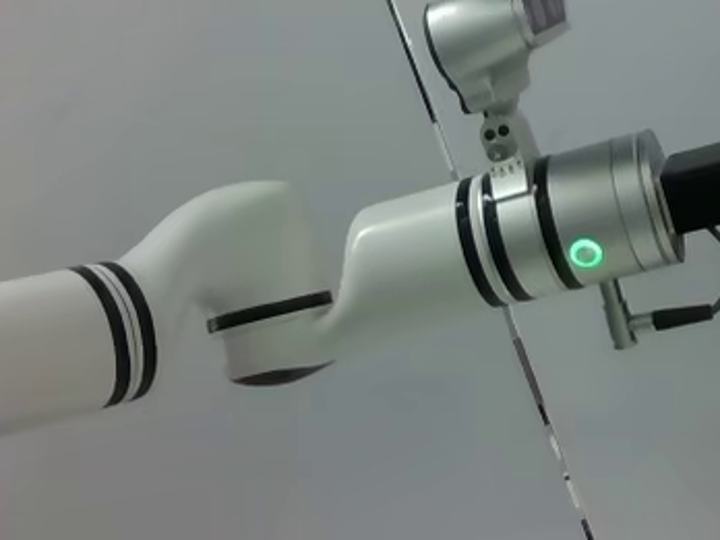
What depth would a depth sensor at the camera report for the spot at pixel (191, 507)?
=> About 77.0 centimetres.
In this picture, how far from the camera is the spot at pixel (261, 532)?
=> About 76.9 centimetres.
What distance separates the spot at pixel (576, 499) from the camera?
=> About 76.0 centimetres.
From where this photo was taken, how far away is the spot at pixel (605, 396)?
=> About 75.5 centimetres.
